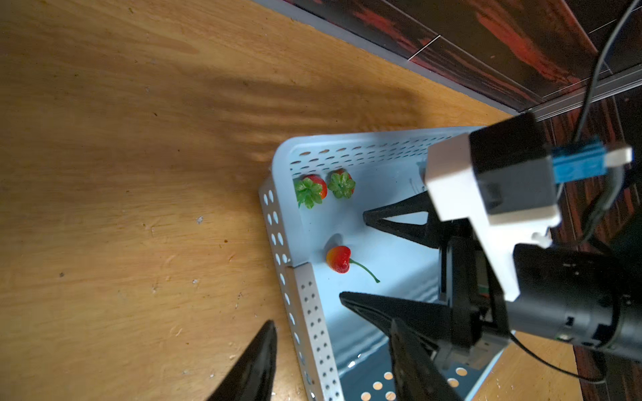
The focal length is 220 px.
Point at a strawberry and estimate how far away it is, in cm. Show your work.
Position in the image: (311, 188)
Endpoints: (303, 177), (316, 203)
Apparent size = √((316 − 303)² + (203 − 177)²) = 29 px
True size ≈ 2.7 cm
Depth = focal length × true size / apparent size = 220 × 2.7 / 29 = 20.5 cm
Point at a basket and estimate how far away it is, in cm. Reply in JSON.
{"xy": [339, 344], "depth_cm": 22.1}
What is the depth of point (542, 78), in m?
0.50
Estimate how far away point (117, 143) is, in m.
0.15
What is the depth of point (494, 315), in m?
0.14
